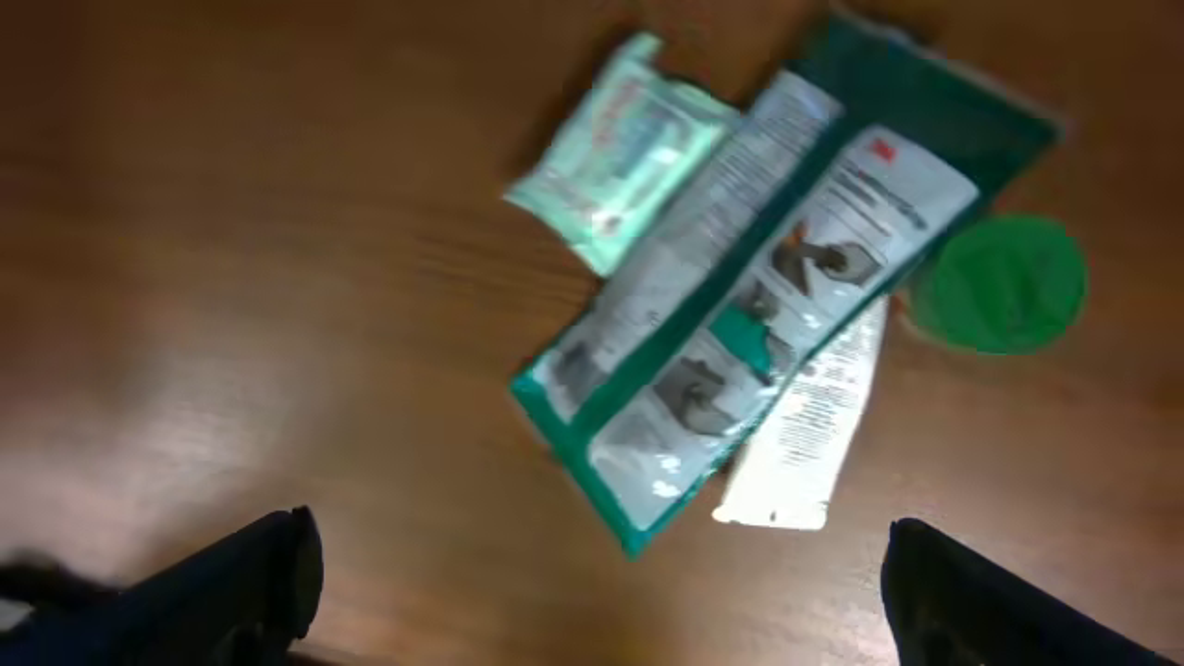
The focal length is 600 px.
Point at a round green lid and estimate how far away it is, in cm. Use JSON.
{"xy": [1003, 283], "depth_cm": 27.4}
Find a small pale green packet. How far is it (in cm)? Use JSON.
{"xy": [620, 158], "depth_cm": 35.1}
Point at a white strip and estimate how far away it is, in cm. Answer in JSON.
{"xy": [803, 435], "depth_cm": 35.0}
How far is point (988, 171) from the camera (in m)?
0.27
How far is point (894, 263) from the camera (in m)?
0.29
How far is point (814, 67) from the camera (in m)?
0.33
